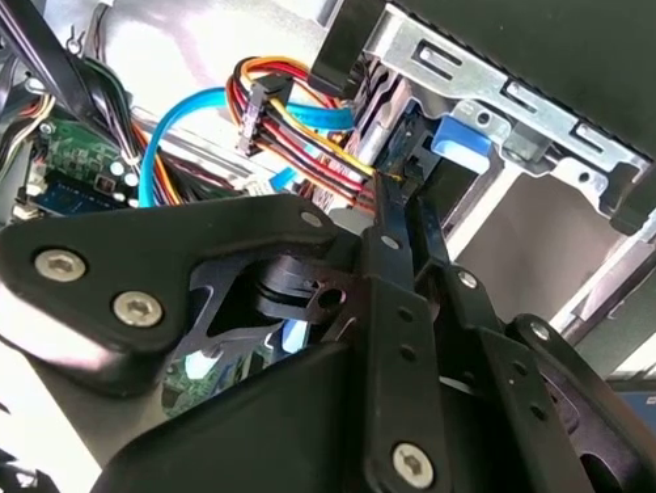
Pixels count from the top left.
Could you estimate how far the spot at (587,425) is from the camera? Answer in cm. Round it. Looks like 10 cm.
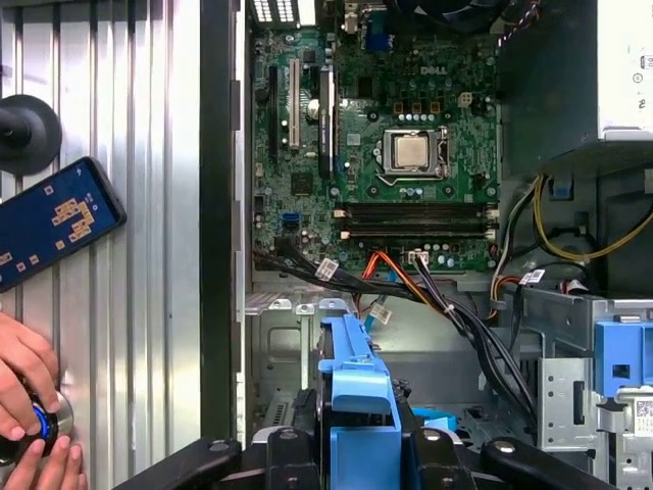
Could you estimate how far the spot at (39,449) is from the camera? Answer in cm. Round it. Looks like 38 cm.
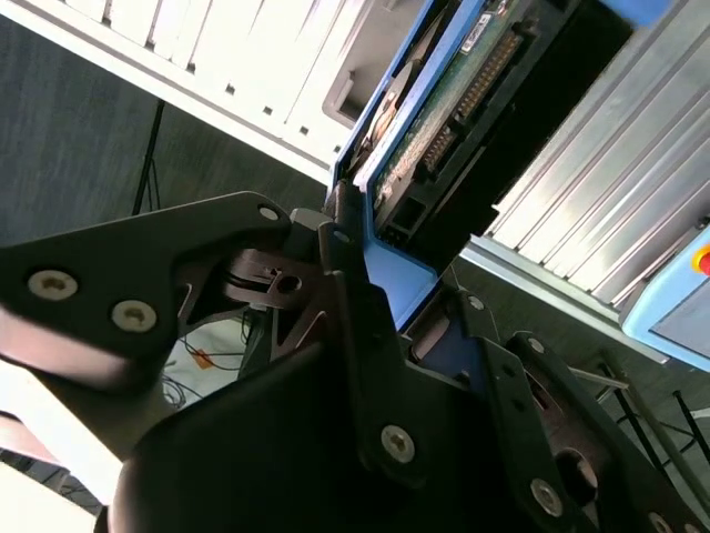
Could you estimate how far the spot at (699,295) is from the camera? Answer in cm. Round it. Looks like 50 cm.
